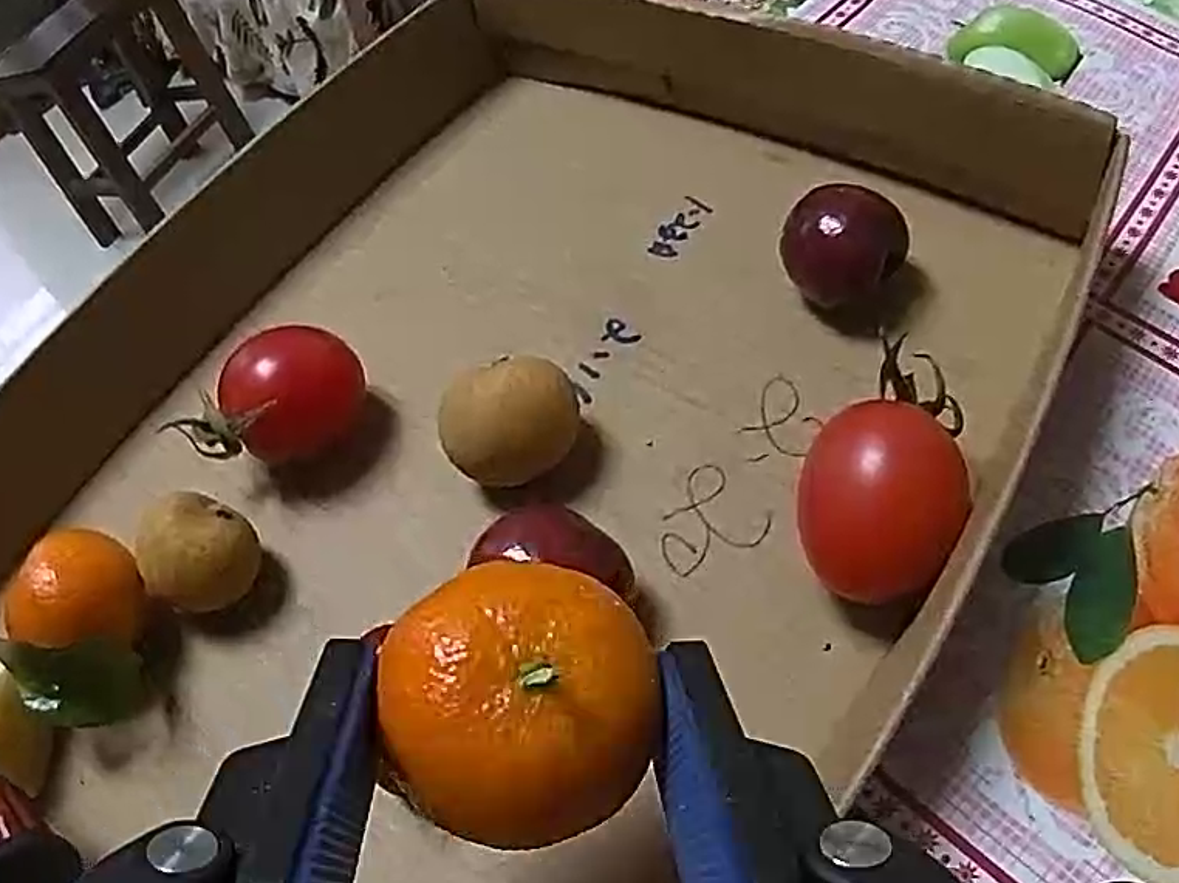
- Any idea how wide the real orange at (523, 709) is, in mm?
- 33 mm
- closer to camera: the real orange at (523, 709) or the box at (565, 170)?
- the real orange
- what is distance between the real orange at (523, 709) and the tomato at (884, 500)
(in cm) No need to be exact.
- 8 cm
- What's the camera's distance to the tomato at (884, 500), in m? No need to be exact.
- 0.15 m
